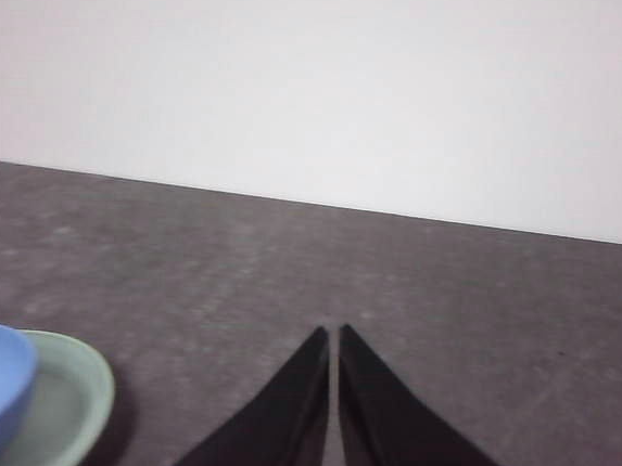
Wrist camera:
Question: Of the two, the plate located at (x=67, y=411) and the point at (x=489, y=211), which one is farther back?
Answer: The point at (x=489, y=211), it's more distant.

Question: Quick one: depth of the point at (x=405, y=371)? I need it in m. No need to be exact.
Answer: 0.42 metres.

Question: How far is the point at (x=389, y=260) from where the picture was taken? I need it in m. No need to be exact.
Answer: 0.60 metres, roughly.

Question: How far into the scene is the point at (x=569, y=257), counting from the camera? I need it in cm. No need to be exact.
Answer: Estimated at 63 centimetres.

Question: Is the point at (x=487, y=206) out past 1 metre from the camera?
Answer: No.

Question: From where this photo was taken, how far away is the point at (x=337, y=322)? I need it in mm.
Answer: Around 482 millimetres.

